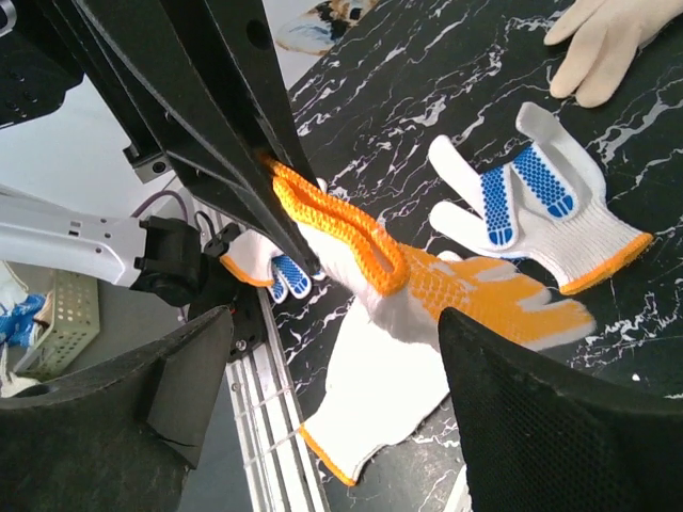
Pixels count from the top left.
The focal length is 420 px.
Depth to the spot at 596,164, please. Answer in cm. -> The spot at 596,164 sits about 34.2 cm away.
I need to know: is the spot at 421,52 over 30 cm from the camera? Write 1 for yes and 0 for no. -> 1
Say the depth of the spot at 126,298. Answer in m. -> That's 0.741 m.
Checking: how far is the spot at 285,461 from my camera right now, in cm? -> Close to 44.3 cm.
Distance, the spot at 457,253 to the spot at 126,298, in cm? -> Around 60.5 cm.
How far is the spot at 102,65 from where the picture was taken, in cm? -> I'd estimate 14.3 cm.
